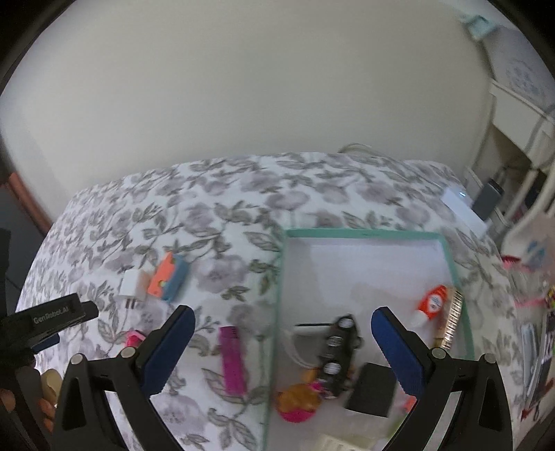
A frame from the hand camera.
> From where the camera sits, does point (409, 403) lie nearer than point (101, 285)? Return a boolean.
True
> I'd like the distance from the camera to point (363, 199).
It's 13.3 inches away.
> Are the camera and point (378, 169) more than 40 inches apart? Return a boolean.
False
